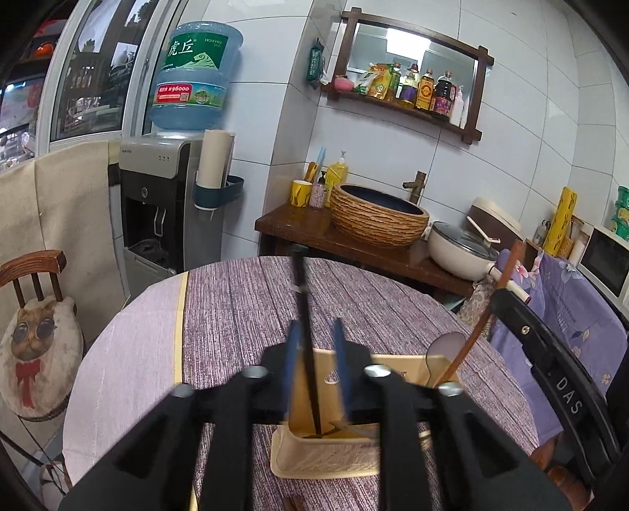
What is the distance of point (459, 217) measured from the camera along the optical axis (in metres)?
1.033

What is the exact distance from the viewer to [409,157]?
98.4 cm

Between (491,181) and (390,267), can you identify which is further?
(491,181)

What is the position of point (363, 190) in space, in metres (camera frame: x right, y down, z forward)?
(0.208, -0.318, 0.988)

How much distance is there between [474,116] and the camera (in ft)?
2.551

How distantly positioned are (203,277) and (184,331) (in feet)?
0.486

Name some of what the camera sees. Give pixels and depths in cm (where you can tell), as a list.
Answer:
- spoon (442, 348): 16.6 cm
- pot (460, 252): 67.0 cm
- side counter (315, 232): 79.1 cm
- holder (326, 452): 11.7 cm
- water dispenser (165, 204)
- basin (377, 216): 72.0 cm

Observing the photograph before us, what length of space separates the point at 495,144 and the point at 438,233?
0.681 meters

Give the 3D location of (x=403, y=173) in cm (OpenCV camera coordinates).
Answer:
(41.1, -42.3, 102.3)

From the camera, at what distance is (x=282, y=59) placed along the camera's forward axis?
58.4 centimetres

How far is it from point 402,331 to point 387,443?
430 mm

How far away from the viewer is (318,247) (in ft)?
2.530

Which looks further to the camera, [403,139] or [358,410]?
[403,139]

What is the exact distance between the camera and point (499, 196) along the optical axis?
926 mm

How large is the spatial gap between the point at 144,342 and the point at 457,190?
1.265m

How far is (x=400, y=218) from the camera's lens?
2.337ft

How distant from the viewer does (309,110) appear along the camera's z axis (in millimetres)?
897

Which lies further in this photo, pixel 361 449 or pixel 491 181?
pixel 491 181
